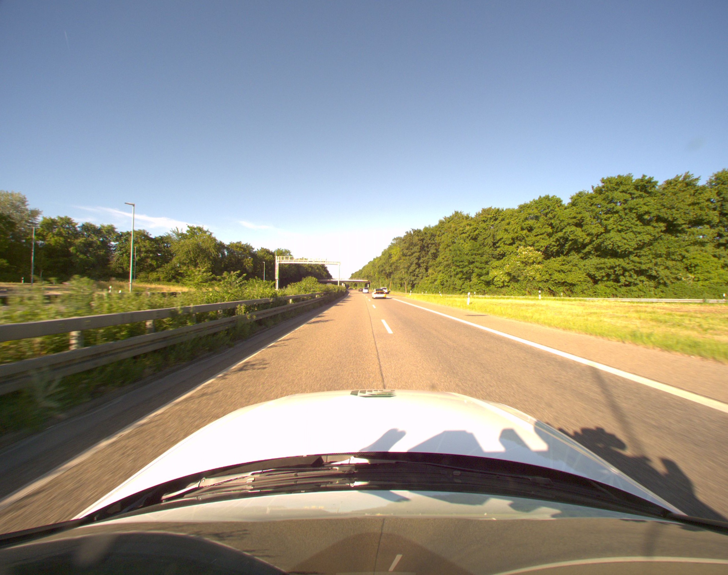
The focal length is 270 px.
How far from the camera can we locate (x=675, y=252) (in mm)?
28008

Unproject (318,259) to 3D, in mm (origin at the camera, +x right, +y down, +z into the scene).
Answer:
(-13152, -6683, 70984)

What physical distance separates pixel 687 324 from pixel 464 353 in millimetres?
11907

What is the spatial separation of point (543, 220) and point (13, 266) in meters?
101

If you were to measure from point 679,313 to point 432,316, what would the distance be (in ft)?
42.1

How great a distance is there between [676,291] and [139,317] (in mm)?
42474

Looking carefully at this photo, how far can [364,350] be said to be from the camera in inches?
265

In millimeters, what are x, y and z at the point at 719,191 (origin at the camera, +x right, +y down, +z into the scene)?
(34388, -9208, 26762)

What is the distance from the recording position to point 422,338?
8.17m

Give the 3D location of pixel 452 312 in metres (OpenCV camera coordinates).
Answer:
(5.02, 1.60, 16.44)

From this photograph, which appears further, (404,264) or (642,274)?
(404,264)

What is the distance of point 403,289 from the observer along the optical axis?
72.2m

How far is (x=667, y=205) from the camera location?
90.3 feet

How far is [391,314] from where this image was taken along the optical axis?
15.9 meters

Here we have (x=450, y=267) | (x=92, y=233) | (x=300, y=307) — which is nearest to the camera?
(x=300, y=307)

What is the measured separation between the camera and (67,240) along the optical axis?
6387 centimetres

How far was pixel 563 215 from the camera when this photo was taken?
3602cm

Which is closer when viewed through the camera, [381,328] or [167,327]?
[167,327]

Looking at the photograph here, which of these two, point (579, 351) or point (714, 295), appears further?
point (714, 295)

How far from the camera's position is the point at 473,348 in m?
6.79

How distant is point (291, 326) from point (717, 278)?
131 feet

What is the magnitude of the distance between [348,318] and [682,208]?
118 feet

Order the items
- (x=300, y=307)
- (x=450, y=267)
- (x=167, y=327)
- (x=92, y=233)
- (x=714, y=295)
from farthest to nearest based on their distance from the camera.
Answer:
(x=92, y=233) → (x=450, y=267) → (x=714, y=295) → (x=300, y=307) → (x=167, y=327)
